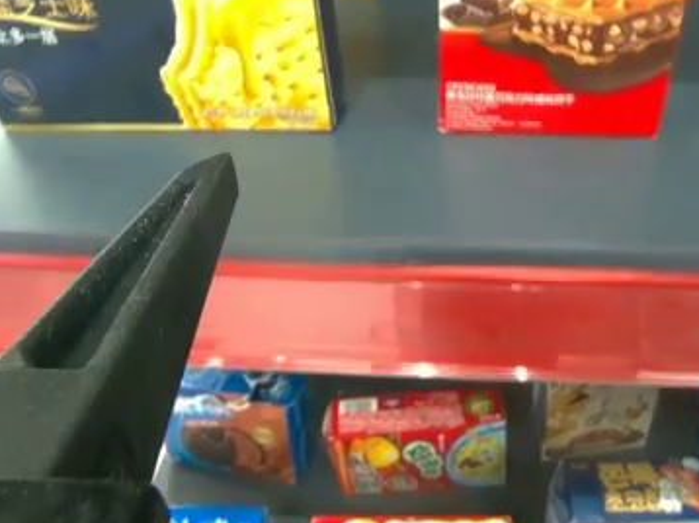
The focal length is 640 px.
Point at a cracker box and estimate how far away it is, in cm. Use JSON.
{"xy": [418, 442], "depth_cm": 55.3}
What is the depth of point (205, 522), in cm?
48.1
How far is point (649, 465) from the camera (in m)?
0.435
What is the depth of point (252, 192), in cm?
26.1
